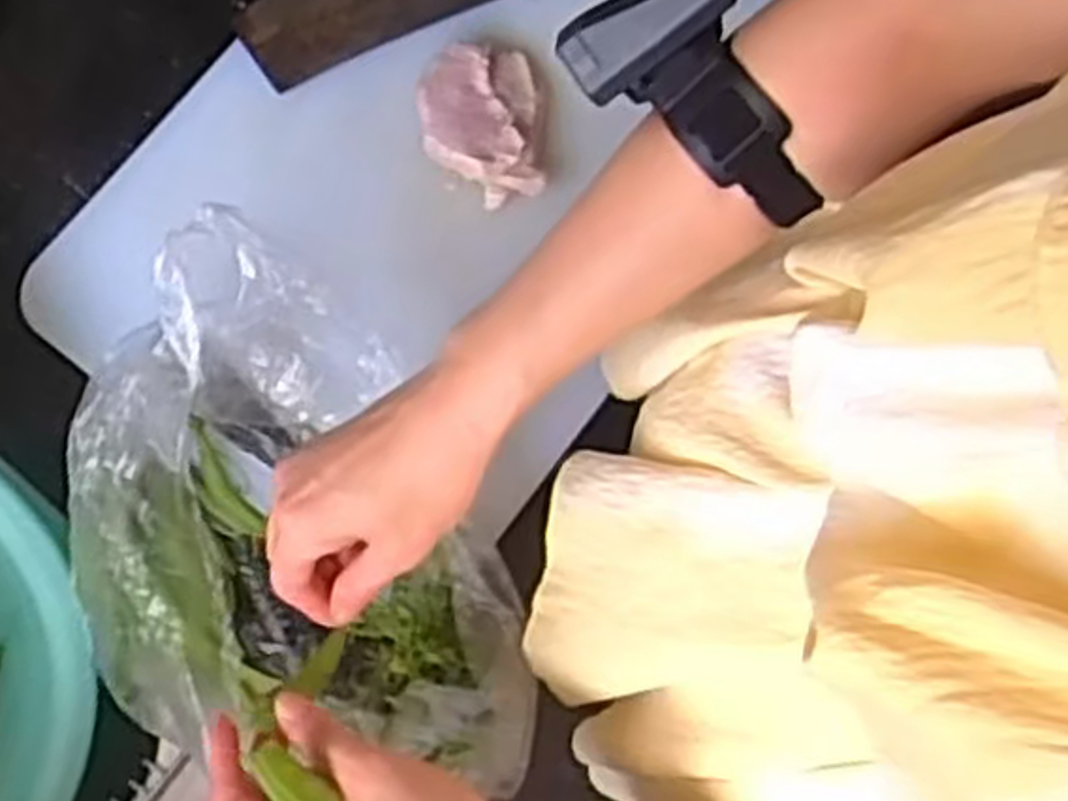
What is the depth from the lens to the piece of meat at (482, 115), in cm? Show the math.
Edge pixels: (487, 41), (487, 210)
Physical size parallel to the image plane ≈ 9.4 cm
Apparent size = 210 − 41 = 169 px
Focal length ≈ 1270 px
Depth = focal length × physical size / apparent size = 1270 × 9.4 / 169 = 70.6 cm
